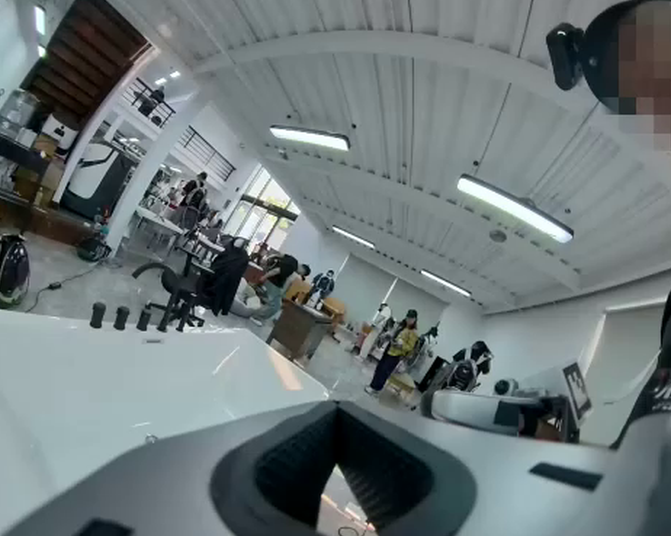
Guess how far point x=201, y=286 is from the lens. Tell me briefly.
=> 1.74 m.
depth of point x=246, y=96
Tell me briefly.
=> Approximately 2.54 m.
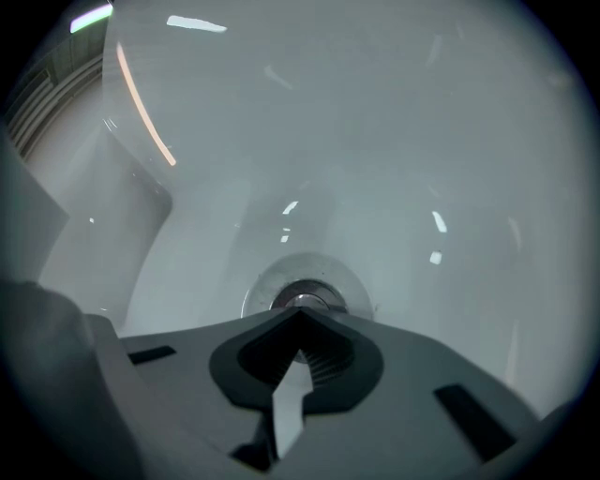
Guess how far point x=340, y=108 is from the lens. Tell me briefly.
=> 0.19 m.
depth of point x=262, y=107
Tell me briefly.
=> Approximately 0.21 m.
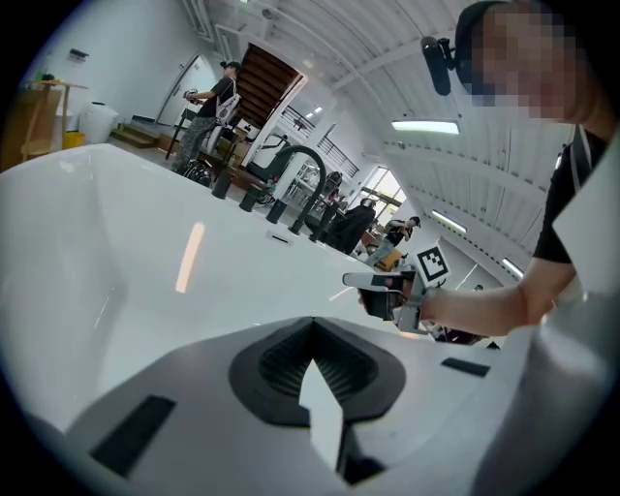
Guess how far point x=251, y=170 is from the lens. Tell me briefly.
=> 2.84 m.
depth of point x=439, y=192
Tell me briefly.
=> Approximately 2.91 m.
